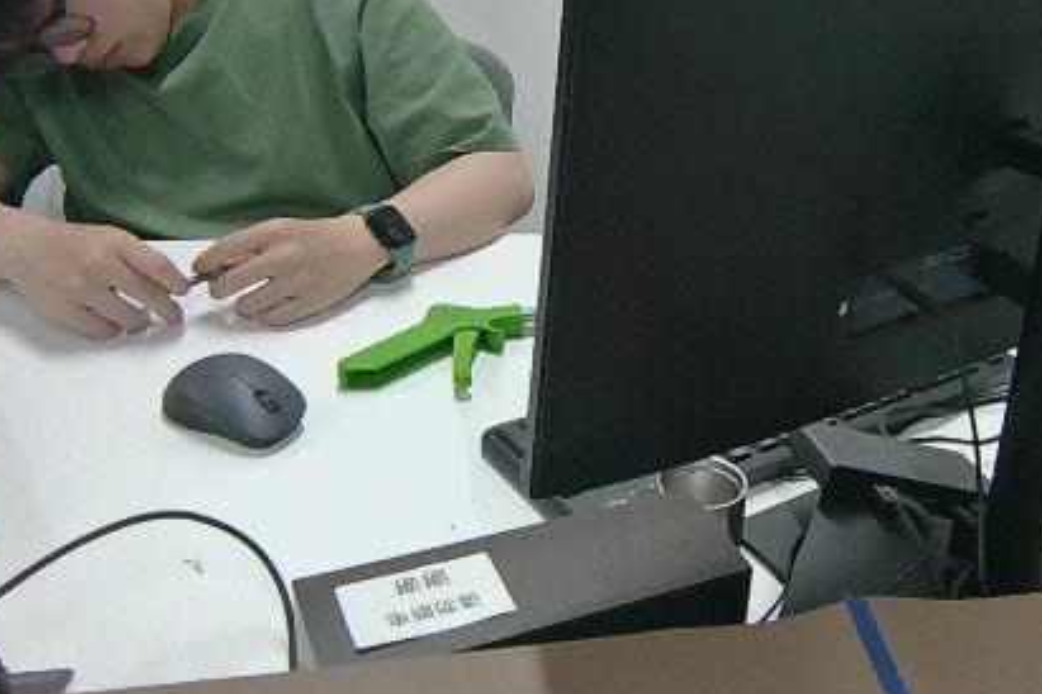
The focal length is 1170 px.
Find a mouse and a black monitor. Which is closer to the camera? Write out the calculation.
Mouse: at (229, 396), depth ≈ 81.5 cm
Black monitor: at (827, 11), depth ≈ 52.0 cm
Depths: 52.0 < 81.5
Closer: black monitor
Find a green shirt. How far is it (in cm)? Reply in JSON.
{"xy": [308, 87], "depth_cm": 117.7}
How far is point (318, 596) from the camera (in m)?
0.58
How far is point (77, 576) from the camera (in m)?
0.68
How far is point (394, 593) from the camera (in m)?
0.59
